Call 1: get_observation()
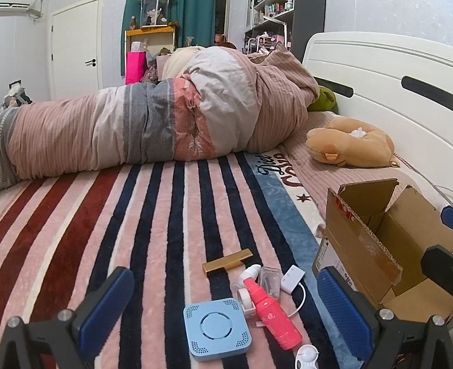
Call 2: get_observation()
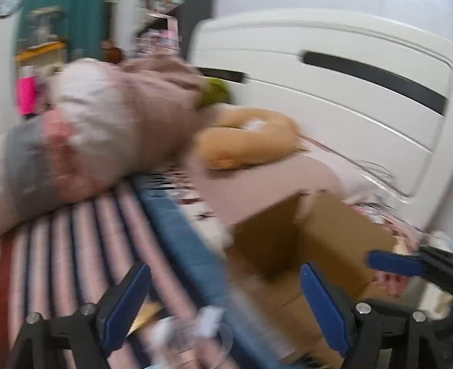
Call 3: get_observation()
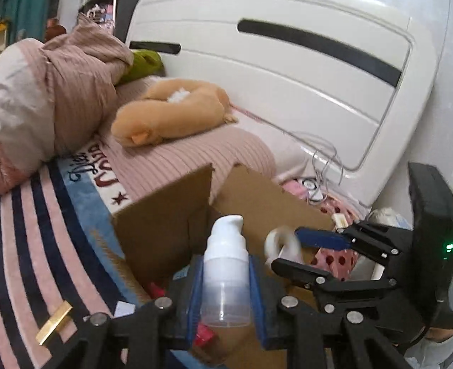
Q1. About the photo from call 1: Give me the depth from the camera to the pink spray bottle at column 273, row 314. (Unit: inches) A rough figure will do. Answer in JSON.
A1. {"result_in": 9}

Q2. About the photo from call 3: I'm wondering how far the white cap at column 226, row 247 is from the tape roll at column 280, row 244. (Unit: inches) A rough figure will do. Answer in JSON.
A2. {"result_in": 4}

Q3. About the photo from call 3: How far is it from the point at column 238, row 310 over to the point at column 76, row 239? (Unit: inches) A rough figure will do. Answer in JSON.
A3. {"result_in": 15}

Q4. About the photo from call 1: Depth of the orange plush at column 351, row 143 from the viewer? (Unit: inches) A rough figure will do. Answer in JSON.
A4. {"result_in": 20}

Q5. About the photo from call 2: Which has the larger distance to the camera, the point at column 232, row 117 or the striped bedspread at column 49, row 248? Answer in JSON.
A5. {"result": "point at column 232, row 117"}

